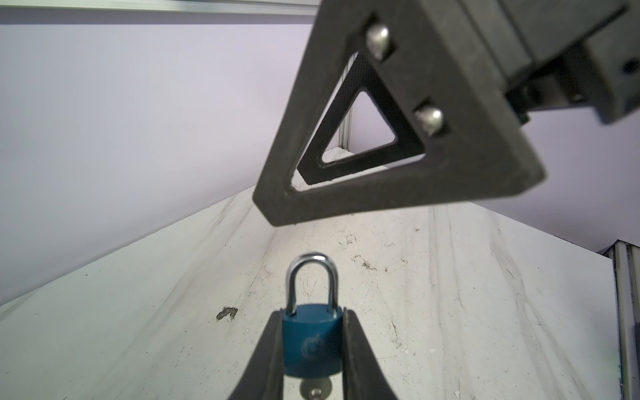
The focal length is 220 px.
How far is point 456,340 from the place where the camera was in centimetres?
32.5

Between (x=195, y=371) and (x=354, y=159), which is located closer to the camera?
(x=354, y=159)

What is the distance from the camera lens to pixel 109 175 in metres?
0.425

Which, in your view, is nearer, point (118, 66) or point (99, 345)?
point (99, 345)

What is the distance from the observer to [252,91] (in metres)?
0.555

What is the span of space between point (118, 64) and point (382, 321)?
0.579 meters

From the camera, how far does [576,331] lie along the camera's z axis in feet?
1.092

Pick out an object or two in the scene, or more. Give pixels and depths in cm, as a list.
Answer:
- blue padlock (313, 342): 8.3 cm

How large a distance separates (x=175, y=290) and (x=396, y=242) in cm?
42.4

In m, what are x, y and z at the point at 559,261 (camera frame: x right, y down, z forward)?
(0.471, 0.116, 0.431)

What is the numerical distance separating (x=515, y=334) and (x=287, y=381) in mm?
335

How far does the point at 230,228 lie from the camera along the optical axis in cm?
50.7

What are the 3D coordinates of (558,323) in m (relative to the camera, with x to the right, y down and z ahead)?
(0.372, 0.180, 0.342)

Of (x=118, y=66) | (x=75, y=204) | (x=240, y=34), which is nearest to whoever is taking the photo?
(x=118, y=66)

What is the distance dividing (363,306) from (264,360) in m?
0.333

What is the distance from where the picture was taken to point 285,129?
72 mm

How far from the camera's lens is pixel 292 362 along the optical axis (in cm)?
8.3

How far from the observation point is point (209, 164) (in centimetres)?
55.0
